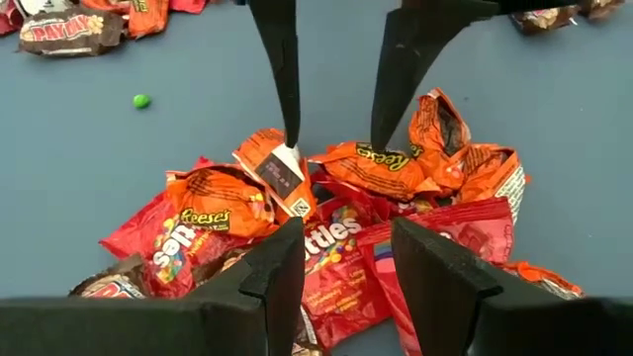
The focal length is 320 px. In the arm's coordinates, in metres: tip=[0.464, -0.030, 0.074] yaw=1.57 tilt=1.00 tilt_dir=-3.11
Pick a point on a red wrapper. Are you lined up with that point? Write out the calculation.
Red wrapper: at (343, 302)
Spot straight below the gripper: (346, 296)
Gap right in the picture ≈ -0.001 m
Gap up in the picture ≈ -0.002 m
Picture right, in the arm's axes = (cos(yaw), sin(yaw)) = (cos(1.57), sin(1.57)) = (0.001, 1.000)
Picture up, in the arm's axes = (-sin(yaw), cos(yaw)) = (-1.000, 0.001)
Move = gap right × picture right + gap up × picture up = -0.001 × (0.001, 1.000) + (-0.002) × (-1.000, 0.001) = (0.002, -0.001) m
New position = tip + move = (0.464, -0.030) + (0.002, -0.001) = (0.466, -0.031) m
Length of the move = √(0.002² + (-0.001)²) = 0.002 m
Lined up (within 0.02 m)? 0.002 < 0.02, so yes
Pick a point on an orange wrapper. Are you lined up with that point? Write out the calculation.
Orange wrapper: at (386, 172)
Spot straight below the gripper: (346, 296)
Gap right in the picture ≈ 0.025 m
Gap up in the picture ≈ 0.061 m
Picture right, in the arm's axes = (cos(yaw), sin(yaw)) = (cos(1.57), sin(1.57)) = (0.001, 1.000)
Picture up, in the arm's axes = (-sin(yaw), cos(yaw)) = (-1.000, 0.001)
Move = gap right × picture right + gap up × picture up = 0.025 × (0.001, 1.000) + 0.061 × (-1.000, 0.001) = (-0.061, 0.025) m
New position = tip + move = (0.464, -0.030) + (-0.061, 0.025) = (0.403, -0.005) m
Length of the move = √((-0.061)² + 0.025²) = 0.066 m
Lined up (within 0.02 m)? 0.066 ≥ 0.02, so no
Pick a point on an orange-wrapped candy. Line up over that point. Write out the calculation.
Orange-wrapped candy: at (438, 129)
Spot straight below the gripper: (346, 296)
Gap right in the picture ≈ 0.066 m
Gap up in the picture ≈ 0.104 m
Picture right, in the arm's axes = (cos(yaw), sin(yaw)) = (cos(1.57), sin(1.57)) = (0.001, 1.000)
Picture up, in the arm's axes = (-sin(yaw), cos(yaw)) = (-1.000, 0.001)
Move = gap right × picture right + gap up × picture up = 0.066 × (0.001, 1.000) + 0.104 × (-1.000, 0.001) = (-0.104, 0.066) m
New position = tip + move = (0.464, -0.030) + (-0.104, 0.066) = (0.360, 0.036) m
Length of the move = √((-0.104)² + 0.066²) = 0.123 m
Lined up before the move (within 0.02 m)? 0.123 ≥ 0.02, so no
